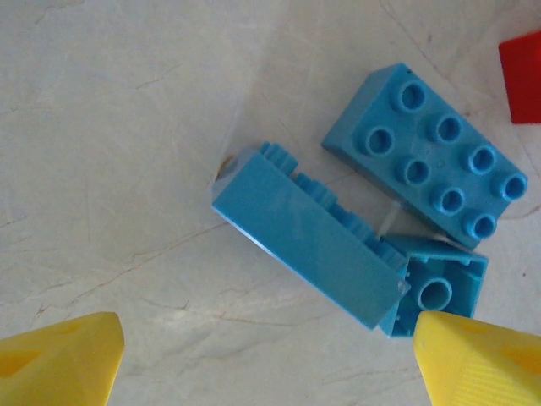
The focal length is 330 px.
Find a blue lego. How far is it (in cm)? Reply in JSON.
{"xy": [397, 133], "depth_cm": 10.2}
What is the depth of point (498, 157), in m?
0.109
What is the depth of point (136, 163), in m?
0.111
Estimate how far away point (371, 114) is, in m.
0.100
